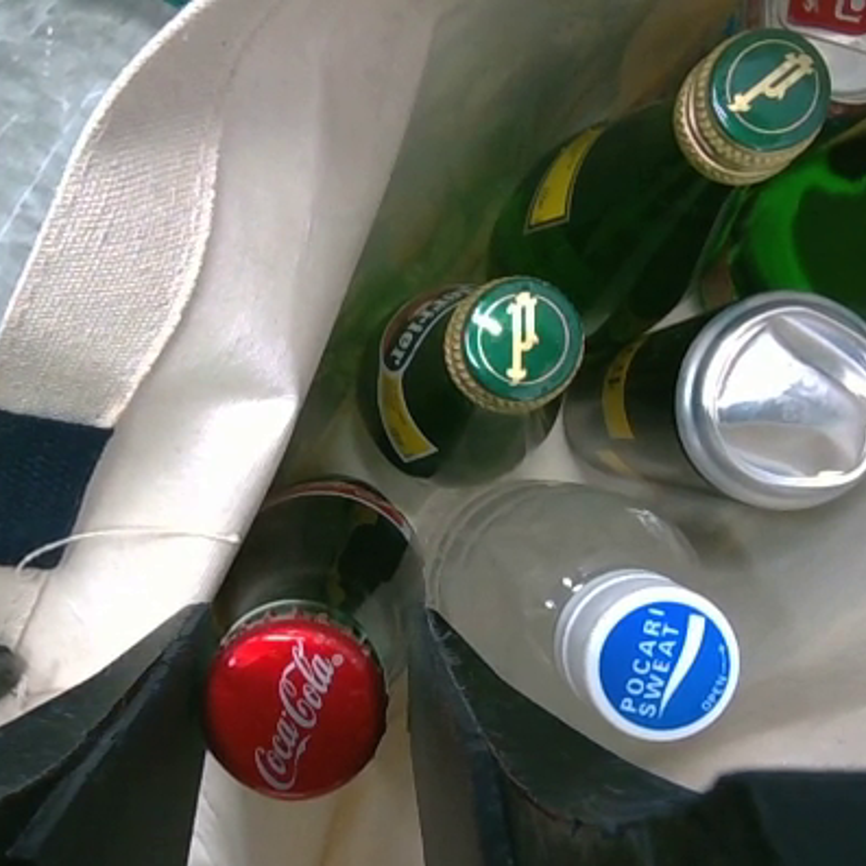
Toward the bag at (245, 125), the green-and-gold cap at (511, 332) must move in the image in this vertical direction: up.
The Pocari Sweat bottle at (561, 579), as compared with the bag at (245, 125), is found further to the right in the image.
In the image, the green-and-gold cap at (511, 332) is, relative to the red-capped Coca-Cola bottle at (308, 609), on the right.
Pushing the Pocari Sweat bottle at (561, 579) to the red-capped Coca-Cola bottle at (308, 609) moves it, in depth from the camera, closer
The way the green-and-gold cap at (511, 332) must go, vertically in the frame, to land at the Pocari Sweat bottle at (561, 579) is down.
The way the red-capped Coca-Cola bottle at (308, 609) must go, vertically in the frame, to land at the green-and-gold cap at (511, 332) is up.
